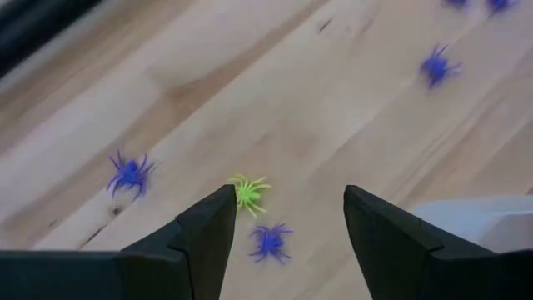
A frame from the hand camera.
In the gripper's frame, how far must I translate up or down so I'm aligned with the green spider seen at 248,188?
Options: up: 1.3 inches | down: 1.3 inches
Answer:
down: 1.3 inches
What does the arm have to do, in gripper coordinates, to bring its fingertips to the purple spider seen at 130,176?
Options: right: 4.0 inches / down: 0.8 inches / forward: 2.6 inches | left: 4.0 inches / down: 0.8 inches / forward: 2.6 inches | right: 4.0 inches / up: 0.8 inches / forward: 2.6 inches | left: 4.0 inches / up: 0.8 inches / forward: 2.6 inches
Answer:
left: 4.0 inches / down: 0.8 inches / forward: 2.6 inches
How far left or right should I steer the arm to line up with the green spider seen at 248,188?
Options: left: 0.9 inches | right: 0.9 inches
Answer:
left: 0.9 inches
